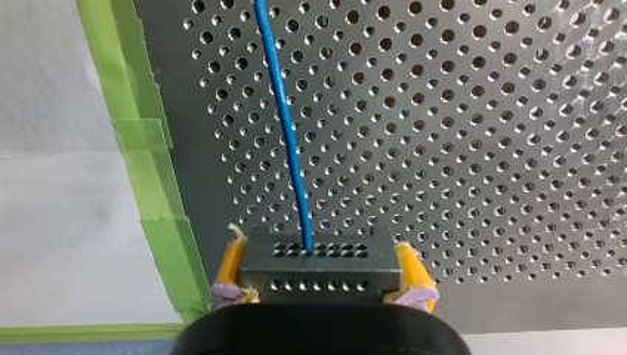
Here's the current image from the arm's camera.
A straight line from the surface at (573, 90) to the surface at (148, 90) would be 30.0 cm long.
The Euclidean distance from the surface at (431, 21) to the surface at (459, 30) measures 1.9 cm.
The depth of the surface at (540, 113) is 31.6 cm.
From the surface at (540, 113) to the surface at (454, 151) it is 6.3 cm.
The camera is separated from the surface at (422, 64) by 30.4 cm.
